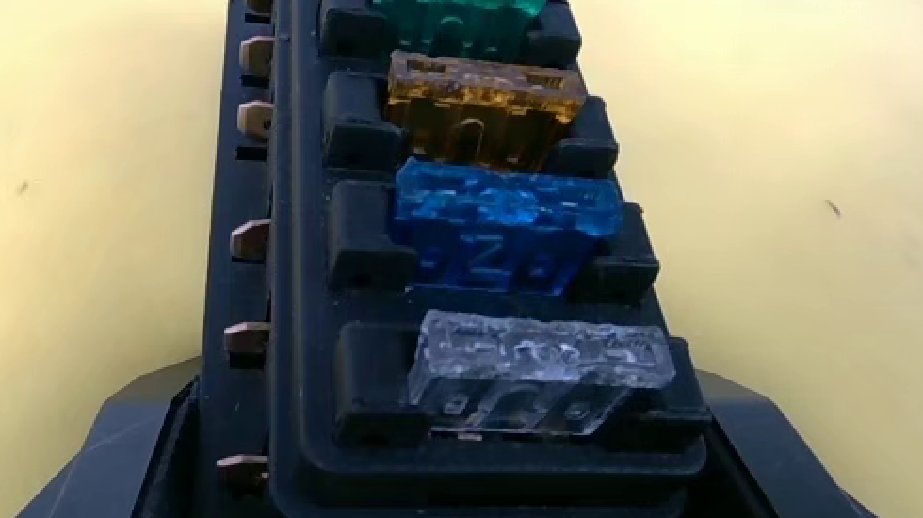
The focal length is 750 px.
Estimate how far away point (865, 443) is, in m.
0.10
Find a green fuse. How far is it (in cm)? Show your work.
Location: (447, 8)
Edge pixels: (373, 1), (535, 15)
Size in pixels = √((535 − 373)² + (15 − 1)²) = 163 px
True size ≈ 2.1 cm
Depth = focal length × true size ÷ size in pixels = 750 × 2.1 ÷ 163 = 9.7 cm
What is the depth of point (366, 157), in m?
0.08
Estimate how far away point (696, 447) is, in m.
0.07
